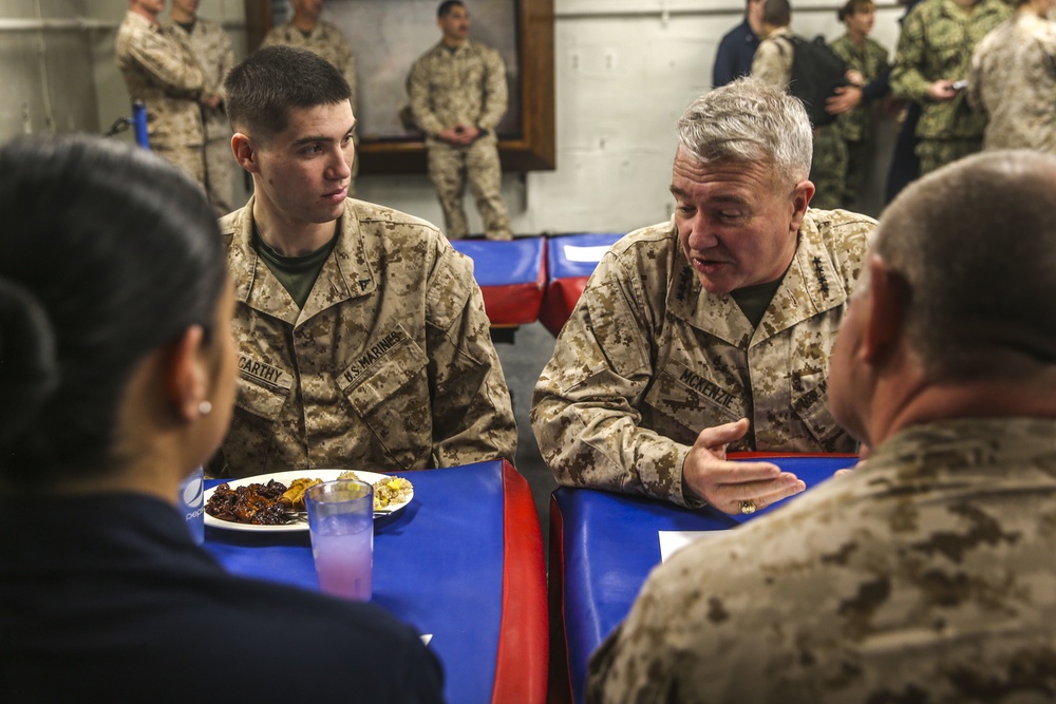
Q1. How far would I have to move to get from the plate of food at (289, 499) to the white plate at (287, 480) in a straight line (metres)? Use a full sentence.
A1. The vector from the plate of food at (289, 499) to the white plate at (287, 480) has a length of 0.10 m.

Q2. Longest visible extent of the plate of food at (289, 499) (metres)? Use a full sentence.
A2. The overall length of the plate of food at (289, 499) works out to 0.28 m.

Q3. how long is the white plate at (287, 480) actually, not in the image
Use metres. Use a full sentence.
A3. Lengthwise, the white plate at (287, 480) comes in at around 0.29 m.

